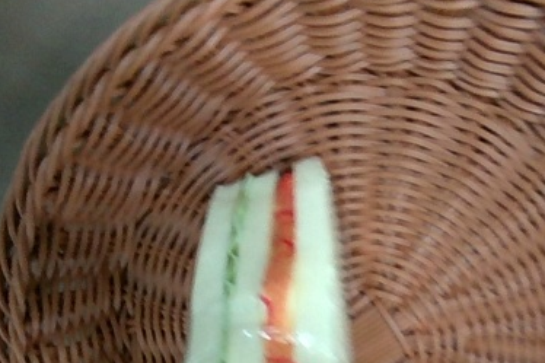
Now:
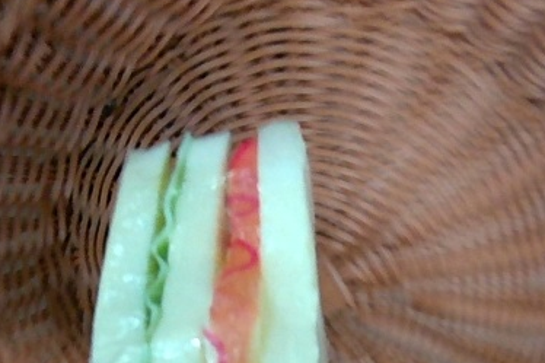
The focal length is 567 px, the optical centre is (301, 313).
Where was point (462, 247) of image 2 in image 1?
[509, 291]
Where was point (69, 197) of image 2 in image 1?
[124, 267]
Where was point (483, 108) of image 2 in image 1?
[518, 164]
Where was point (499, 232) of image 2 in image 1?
[541, 276]
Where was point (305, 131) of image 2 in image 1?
[355, 193]
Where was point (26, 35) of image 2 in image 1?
[103, 118]
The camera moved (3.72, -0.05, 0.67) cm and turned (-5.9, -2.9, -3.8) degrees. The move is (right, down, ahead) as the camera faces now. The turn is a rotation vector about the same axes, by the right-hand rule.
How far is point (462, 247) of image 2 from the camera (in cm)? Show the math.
In image 1: (509, 291)
Lens distortion: small
Corrected for the turn = (509, 291) rotated by (5.9, 2.9, 3.8) degrees = (547, 246)
Shift in x = 547 − 462 = 85 px
Pixels from centre = 547 − 301 = 246 px
Depth = (focal length × move right − pixels from centre × move ahead) / shift = (567 × 3.72 − 246 × 0.67) / 85 = (2109.24 − 164.82) / 85 = 1944.42 / 85 = 22.9 cm
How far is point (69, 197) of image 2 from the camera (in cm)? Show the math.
In image 1: (124, 267)
Lens distortion: small
Corrected for the turn = (124, 267) rotated by (5.9, 2.9, 3.8) degrees = (158, 198)
Shift in x = 158 − 69 = 89 px
Pixels from centre = 158 − 301 = -143 px
Depth = (focal length × move right − pixels from centre × move ahead) / shift = (567 × 3.72 − (-143) × 0.67) / 89 = (2109.24 − (-95.81)) / 89 = 2205.05 / 89 = 24.8 cm
